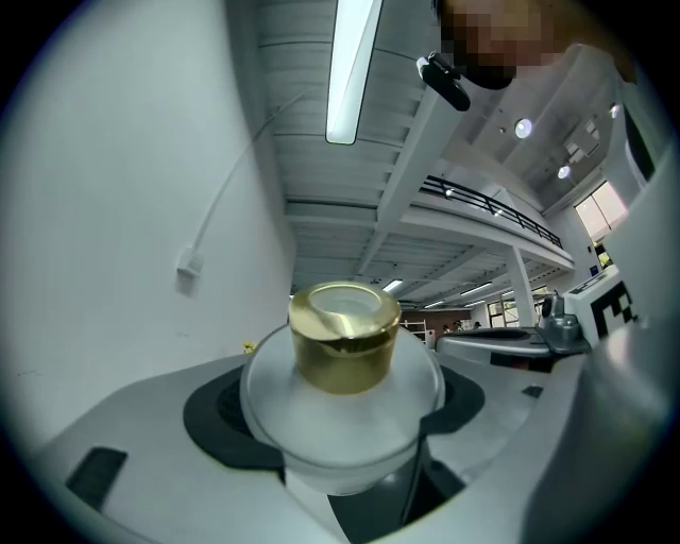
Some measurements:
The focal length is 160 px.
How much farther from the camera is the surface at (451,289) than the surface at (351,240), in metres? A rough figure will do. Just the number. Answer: 1.9
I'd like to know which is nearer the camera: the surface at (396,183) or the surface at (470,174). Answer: surface at (396,183)
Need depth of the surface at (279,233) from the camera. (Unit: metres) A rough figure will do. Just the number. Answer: 1.7
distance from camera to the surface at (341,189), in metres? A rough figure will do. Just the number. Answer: 1.6
